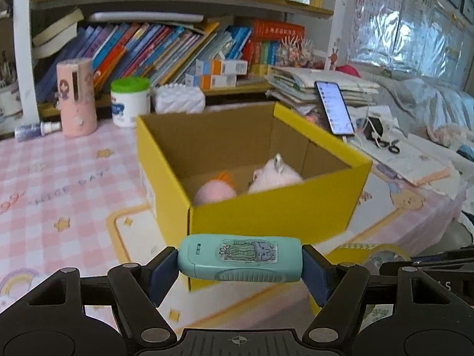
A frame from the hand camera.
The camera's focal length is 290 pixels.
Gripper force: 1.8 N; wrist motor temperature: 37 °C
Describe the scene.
A black gripper holds a teal, rounded case with a cartoon picture on it, in front of an open yellow box with two pinkish objects inside. The box sits on a table with a pink checked cover. Behind it are a shelf of books, a pink bottle, a white container with a green lid, stacked papers and a phone.
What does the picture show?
A robot gripper is holding a teal case in front of an open yellow box on a cluttered table.
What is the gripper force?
The gripper force is 1.8 N.
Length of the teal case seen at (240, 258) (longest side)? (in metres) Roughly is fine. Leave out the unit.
0.06
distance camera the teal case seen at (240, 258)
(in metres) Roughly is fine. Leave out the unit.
0.13
